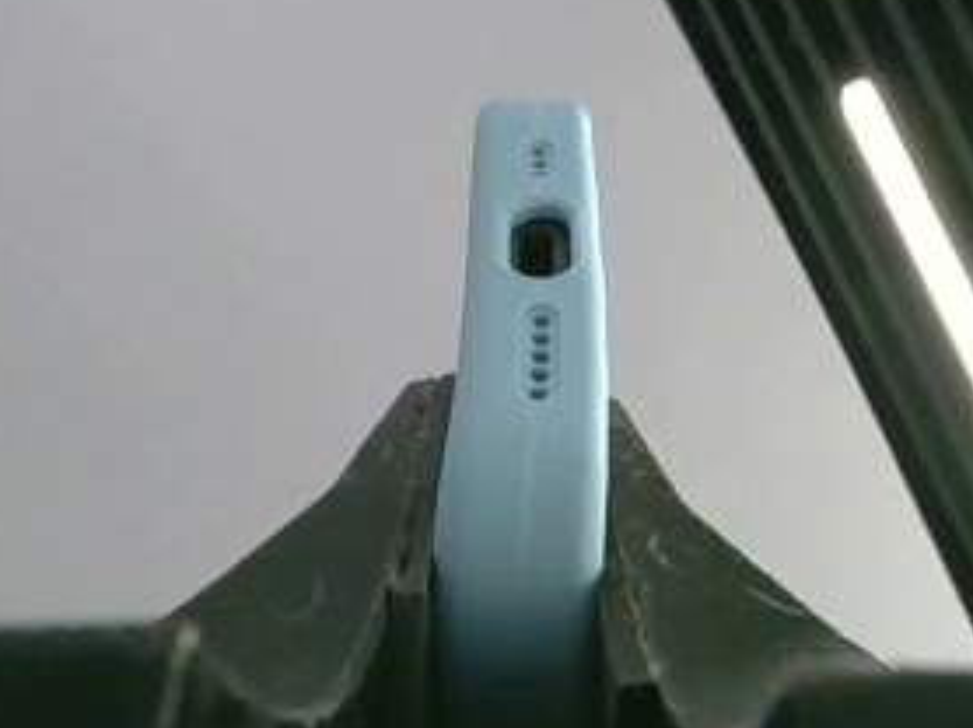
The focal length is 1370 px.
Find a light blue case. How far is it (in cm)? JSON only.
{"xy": [523, 453], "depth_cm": 10.0}
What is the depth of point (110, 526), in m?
0.874
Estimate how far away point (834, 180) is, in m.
2.924
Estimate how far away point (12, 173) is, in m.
0.883
